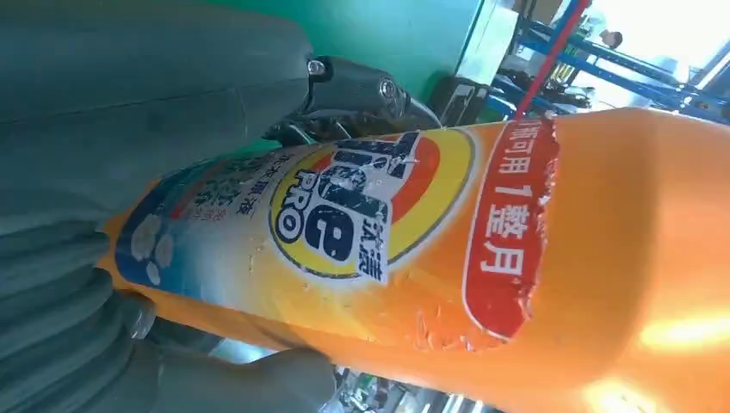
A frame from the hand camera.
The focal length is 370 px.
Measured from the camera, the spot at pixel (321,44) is 37.9 cm away.
